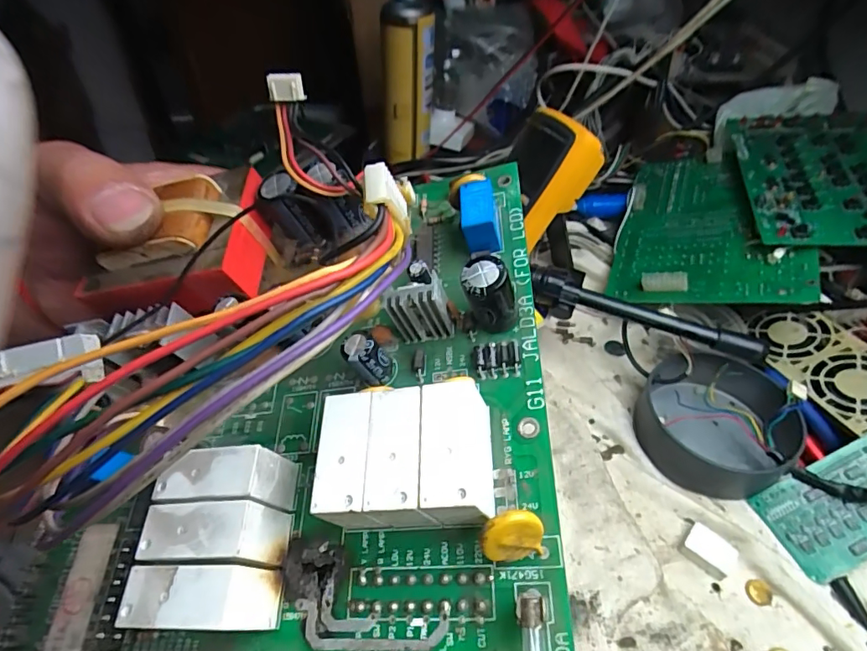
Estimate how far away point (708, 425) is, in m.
0.354
